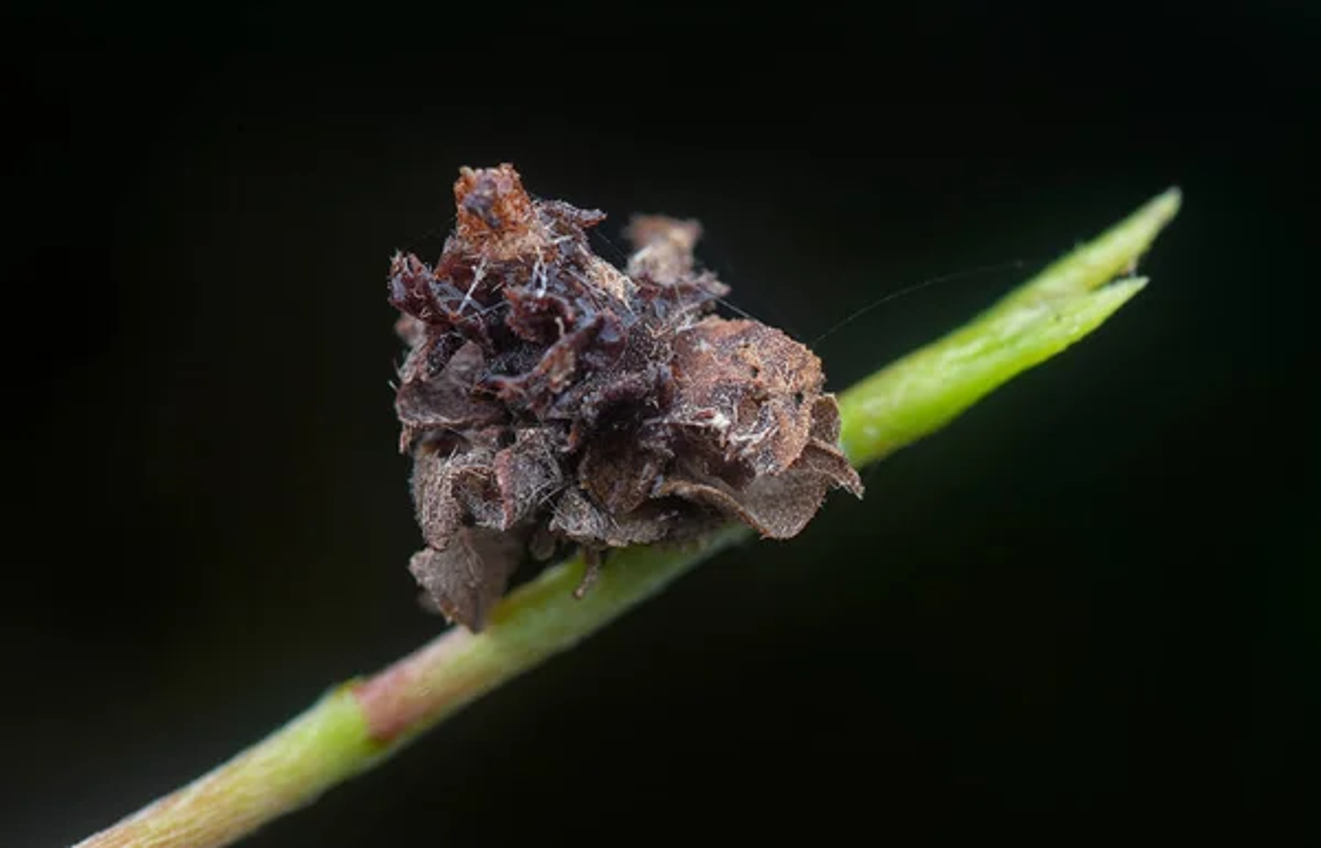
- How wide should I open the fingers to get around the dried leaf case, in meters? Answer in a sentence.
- My estimate is 0.010 m.
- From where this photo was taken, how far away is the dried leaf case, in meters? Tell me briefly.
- Somewhere near 0.038 m.
